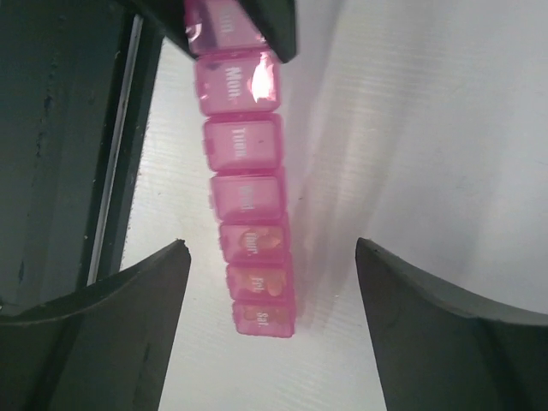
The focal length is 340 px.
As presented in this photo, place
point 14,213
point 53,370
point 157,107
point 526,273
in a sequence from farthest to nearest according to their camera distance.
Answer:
point 14,213 > point 157,107 > point 526,273 > point 53,370

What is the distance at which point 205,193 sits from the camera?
0.249m

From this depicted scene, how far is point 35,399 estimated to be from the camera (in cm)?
6.0

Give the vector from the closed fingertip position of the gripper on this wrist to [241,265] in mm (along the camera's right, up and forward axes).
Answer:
(-18, -15, 43)

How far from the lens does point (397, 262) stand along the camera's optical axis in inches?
4.52

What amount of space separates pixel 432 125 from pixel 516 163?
0.051 m

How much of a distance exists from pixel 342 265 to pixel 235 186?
0.095 metres

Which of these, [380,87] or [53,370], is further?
[380,87]

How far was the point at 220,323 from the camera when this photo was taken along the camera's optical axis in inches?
9.87

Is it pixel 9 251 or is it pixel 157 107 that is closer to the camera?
pixel 157 107

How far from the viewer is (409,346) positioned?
0.094 meters

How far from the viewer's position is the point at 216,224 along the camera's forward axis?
0.247 meters

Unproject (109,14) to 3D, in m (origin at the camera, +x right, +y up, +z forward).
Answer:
(-0.132, 0.156, 0.263)

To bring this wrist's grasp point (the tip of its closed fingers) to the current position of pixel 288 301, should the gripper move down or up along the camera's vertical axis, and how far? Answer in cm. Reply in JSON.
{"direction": "down", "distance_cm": 3.7}

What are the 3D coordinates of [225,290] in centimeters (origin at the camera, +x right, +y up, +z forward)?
(-3.7, -6.0, 24.8)

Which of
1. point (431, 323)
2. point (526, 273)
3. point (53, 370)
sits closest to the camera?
point (53, 370)

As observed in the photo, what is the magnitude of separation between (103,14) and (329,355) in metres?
0.312

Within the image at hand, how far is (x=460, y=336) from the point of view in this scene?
0.068m

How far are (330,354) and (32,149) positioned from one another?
0.299m

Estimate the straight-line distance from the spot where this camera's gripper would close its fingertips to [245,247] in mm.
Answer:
41

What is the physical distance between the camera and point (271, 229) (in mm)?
181

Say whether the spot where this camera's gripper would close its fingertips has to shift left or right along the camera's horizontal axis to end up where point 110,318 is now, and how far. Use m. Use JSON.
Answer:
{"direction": "left", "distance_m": 0.038}

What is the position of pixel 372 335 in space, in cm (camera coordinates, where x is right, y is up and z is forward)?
(3.8, -4.9, 13.1)

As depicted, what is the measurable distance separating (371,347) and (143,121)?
9.31 inches

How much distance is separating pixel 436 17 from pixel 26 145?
1.093 ft

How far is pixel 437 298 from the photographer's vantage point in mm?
84
